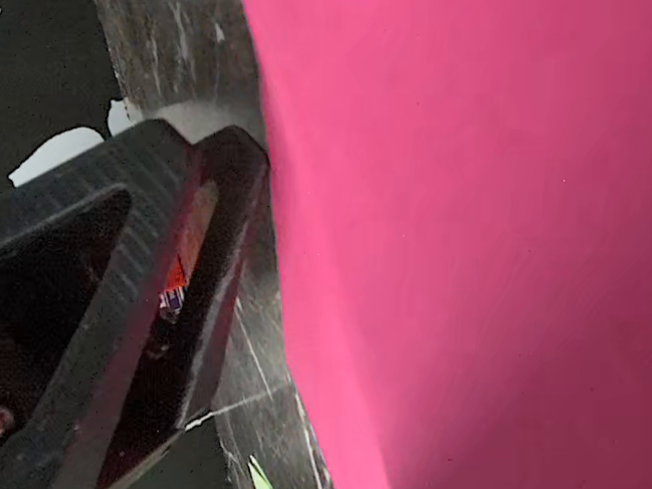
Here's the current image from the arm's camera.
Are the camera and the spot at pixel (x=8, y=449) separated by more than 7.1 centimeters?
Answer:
yes
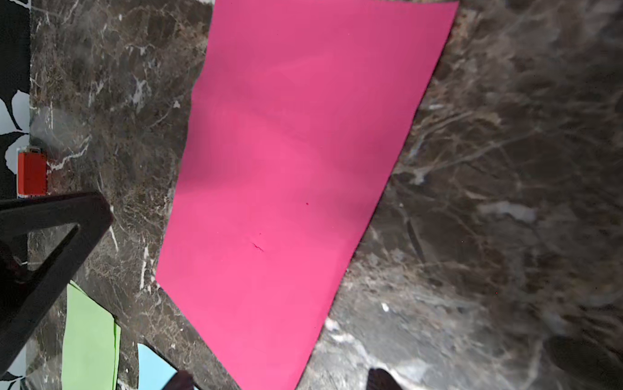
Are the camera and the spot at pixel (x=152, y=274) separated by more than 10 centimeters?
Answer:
yes
